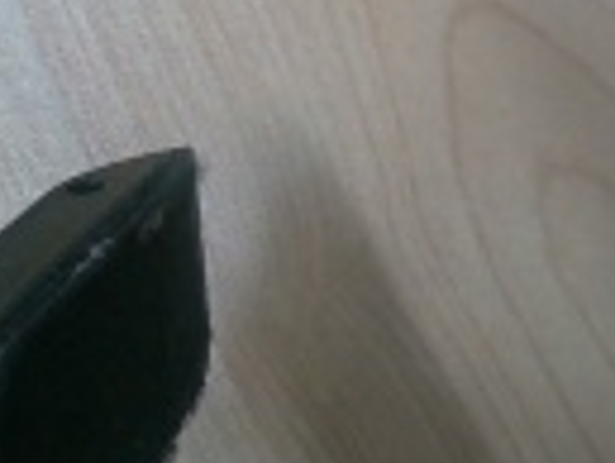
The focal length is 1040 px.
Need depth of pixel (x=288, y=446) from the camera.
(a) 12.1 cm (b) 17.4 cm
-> a
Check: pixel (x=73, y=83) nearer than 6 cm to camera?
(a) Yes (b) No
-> b
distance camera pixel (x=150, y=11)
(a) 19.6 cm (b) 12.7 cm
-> b
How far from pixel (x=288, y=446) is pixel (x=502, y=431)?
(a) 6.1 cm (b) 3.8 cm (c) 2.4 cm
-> c
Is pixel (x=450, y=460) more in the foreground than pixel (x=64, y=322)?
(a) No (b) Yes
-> a
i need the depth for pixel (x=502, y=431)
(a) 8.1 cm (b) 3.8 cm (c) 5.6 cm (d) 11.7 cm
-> d
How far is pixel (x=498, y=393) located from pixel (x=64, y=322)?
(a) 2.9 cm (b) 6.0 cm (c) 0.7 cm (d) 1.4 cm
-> b
